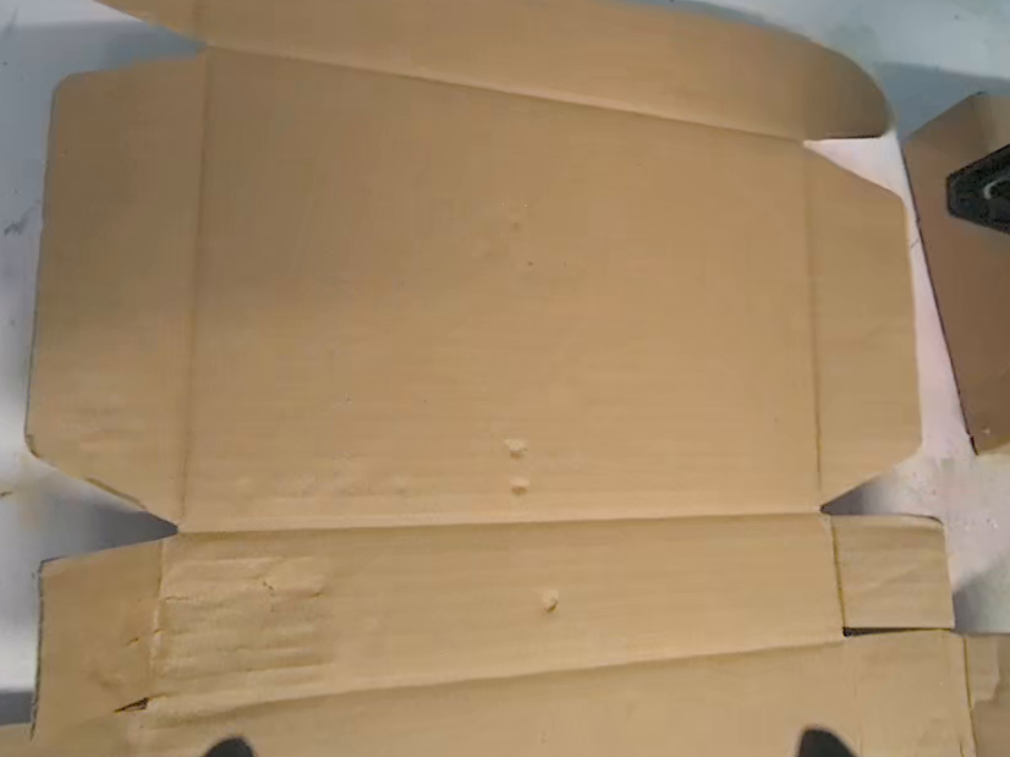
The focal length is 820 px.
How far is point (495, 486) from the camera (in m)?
0.31
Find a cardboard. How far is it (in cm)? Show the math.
Location: (471, 219)
Edge pixels: (45, 210), (905, 274)
Size in pixels = sqrt((905 - 45)^2 + (274 - 210)^2) = 862 px
Actual size: about 37.4 cm
Depth = focal length * actual size / size in pixels = 820 * 37.4 / 862 = 35.6 cm
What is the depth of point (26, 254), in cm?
29.3
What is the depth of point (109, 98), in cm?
27.7
